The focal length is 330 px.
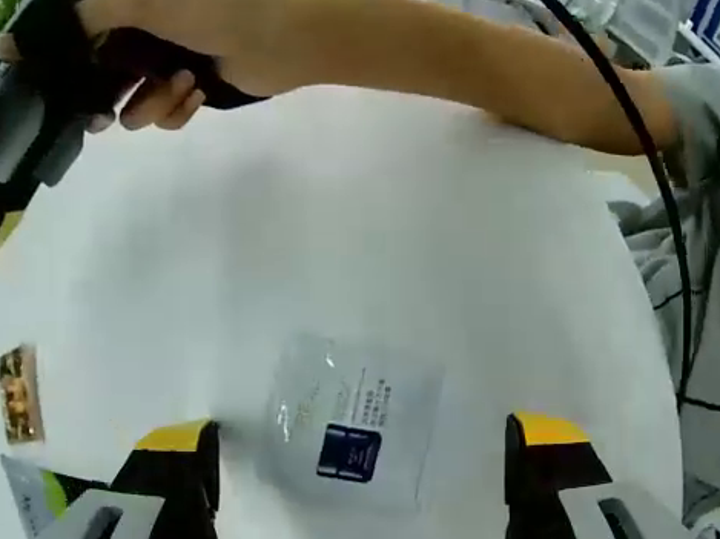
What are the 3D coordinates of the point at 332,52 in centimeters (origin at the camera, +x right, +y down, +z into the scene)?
(-1.1, -8.7, 11.0)

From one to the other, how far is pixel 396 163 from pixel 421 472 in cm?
14.7

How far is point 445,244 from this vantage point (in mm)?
147

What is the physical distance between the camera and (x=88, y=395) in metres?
0.118

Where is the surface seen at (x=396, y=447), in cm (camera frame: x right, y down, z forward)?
(1.5, 7.0, 11.4)

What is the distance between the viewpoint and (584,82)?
14.0 centimetres

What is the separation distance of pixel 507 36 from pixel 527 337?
0.154m

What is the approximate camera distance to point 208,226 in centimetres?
15.4

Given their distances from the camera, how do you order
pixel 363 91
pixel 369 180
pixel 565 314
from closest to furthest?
pixel 565 314 < pixel 369 180 < pixel 363 91

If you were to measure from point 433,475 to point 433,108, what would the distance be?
0.652ft

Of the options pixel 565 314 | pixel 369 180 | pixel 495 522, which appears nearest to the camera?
pixel 495 522

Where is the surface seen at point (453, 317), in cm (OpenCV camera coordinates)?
(4.0, 2.0, 13.4)

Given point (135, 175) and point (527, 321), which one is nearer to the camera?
point (527, 321)

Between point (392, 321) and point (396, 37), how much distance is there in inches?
4.87

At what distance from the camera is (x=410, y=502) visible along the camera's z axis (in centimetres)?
10.5

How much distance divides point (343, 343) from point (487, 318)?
0.063 metres

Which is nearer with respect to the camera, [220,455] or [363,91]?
[220,455]

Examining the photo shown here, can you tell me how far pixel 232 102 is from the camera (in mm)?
132

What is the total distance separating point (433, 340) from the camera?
0.429ft

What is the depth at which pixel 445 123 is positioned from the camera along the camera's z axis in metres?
0.178

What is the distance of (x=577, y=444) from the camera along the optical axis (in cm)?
7.2

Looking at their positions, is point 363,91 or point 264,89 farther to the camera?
point 363,91

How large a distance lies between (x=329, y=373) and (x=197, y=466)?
66mm
